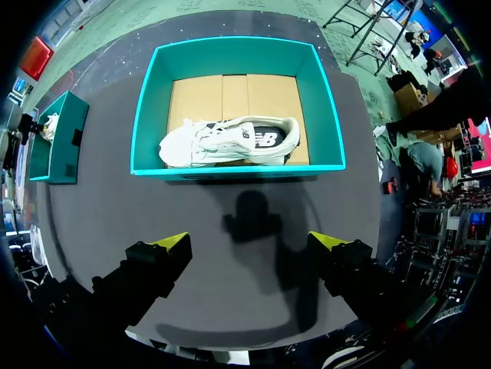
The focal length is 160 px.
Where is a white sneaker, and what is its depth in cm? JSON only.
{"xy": [265, 140], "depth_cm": 33.2}
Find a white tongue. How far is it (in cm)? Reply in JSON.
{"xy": [241, 134], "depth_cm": 28.5}
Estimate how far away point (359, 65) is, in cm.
137.2
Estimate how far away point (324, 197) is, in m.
0.384
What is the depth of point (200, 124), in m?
0.300
